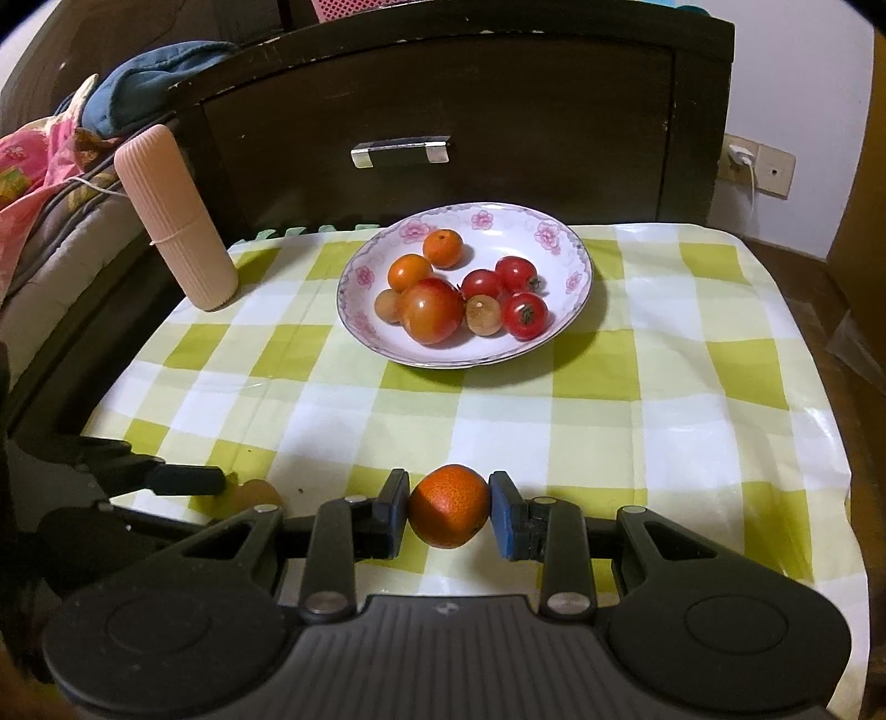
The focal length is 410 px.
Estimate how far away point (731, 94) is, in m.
0.443
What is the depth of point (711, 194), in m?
0.276
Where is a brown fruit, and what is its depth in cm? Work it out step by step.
Position in the image: (447, 511)
Edges: (418, 536), (479, 475)
Span in the image = √((479 - 418)² + (536 - 475)²) = 86 px
Actual span ≈ 2.9 cm
Depth = focal length · actual span / span in the image = 410 · 2.9 / 86 = 13.8 cm
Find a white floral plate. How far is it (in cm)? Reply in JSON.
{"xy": [493, 231], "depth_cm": 33.9}
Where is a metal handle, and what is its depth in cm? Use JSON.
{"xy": [404, 151], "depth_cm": 31.8}
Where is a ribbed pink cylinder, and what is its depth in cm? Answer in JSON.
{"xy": [152, 171], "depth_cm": 24.0}
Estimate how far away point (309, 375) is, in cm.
29.5
